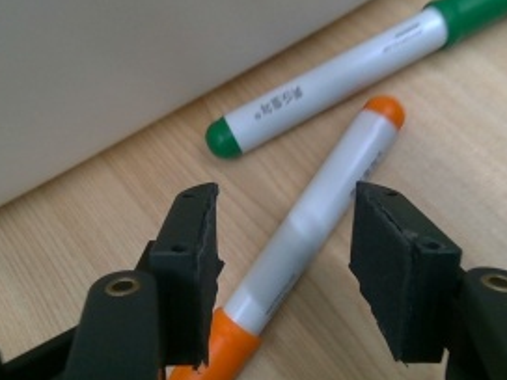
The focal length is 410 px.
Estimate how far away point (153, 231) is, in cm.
14.6
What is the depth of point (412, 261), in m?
0.072
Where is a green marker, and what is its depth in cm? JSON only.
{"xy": [455, 13], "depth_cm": 13.4}
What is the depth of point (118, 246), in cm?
14.7
